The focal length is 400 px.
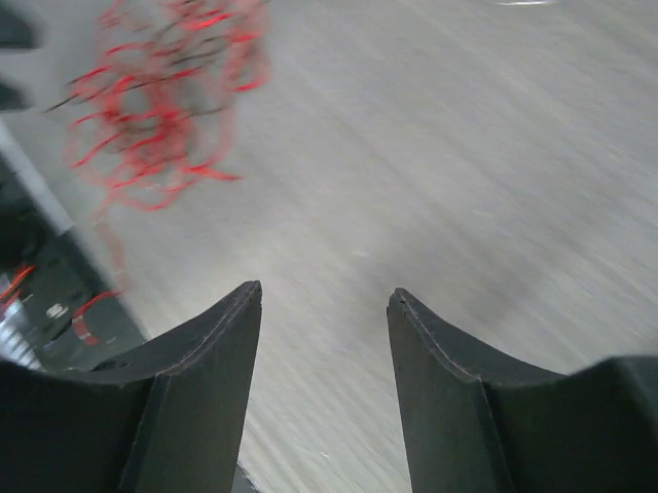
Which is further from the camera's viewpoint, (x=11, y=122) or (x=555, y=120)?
(x=11, y=122)

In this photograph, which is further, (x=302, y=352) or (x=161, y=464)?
(x=302, y=352)

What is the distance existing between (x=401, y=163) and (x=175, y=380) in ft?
0.794

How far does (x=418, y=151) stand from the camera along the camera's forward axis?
280 mm

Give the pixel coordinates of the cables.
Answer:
[166,114]

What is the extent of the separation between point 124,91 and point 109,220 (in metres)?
0.116

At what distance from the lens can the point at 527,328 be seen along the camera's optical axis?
0.252 metres

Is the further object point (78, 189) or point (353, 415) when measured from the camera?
point (78, 189)

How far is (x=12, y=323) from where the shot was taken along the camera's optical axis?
14.25 inches

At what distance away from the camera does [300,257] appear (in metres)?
0.298

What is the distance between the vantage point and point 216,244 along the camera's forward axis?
317mm

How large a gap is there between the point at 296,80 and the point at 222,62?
7.0 centimetres

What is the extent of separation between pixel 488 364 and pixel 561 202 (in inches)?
8.48

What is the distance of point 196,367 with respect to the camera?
0.261 feet

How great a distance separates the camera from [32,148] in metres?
0.381

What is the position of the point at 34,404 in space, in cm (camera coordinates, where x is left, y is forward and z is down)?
(3.0, 4.1, 1.6)

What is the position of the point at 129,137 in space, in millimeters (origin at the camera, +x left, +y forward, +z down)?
(177, 350, -96)

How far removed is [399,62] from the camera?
29.0 cm
